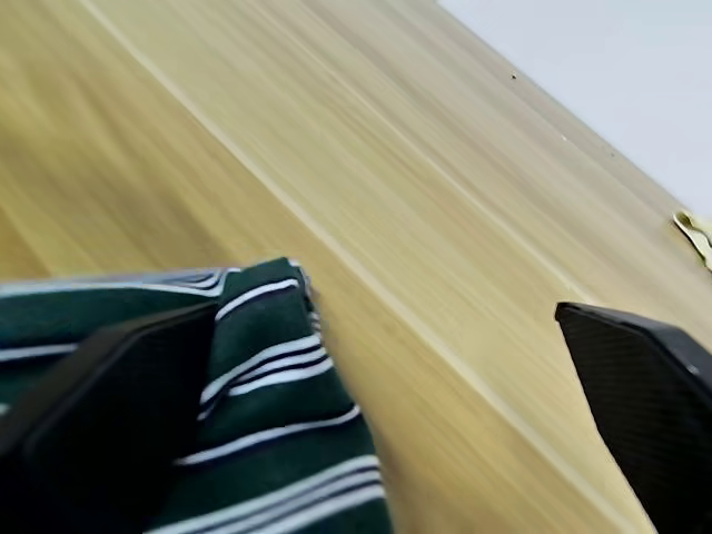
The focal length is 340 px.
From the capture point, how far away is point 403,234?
17.3 cm

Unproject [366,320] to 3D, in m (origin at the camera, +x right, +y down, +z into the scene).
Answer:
(0.001, 0.014, 0.132)

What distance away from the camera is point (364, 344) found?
0.125 meters

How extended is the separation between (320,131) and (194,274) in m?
0.124

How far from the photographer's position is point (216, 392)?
0.080 metres

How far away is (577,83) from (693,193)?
0.214 meters

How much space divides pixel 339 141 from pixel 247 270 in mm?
119

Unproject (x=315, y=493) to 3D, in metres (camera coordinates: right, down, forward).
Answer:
(-0.012, 0.052, 0.085)

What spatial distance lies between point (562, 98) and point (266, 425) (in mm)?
583

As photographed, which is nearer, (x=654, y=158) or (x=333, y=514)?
(x=333, y=514)

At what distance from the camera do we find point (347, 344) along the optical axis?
0.401 ft

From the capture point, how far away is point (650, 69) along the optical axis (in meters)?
0.418

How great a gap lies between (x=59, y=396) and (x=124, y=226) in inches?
3.36

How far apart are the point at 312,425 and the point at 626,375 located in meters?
0.073

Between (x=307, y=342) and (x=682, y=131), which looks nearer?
(x=307, y=342)

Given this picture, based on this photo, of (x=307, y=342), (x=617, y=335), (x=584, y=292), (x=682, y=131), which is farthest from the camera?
(x=682, y=131)

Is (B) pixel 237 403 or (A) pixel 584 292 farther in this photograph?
(A) pixel 584 292

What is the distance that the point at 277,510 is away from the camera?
8.1 centimetres

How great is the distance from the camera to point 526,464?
0.123 metres

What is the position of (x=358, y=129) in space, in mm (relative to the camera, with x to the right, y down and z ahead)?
(-4, -99, 215)

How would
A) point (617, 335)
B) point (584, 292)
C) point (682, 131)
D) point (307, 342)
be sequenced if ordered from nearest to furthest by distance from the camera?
point (617, 335), point (307, 342), point (584, 292), point (682, 131)

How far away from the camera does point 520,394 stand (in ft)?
0.464

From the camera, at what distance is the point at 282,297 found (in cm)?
10.3
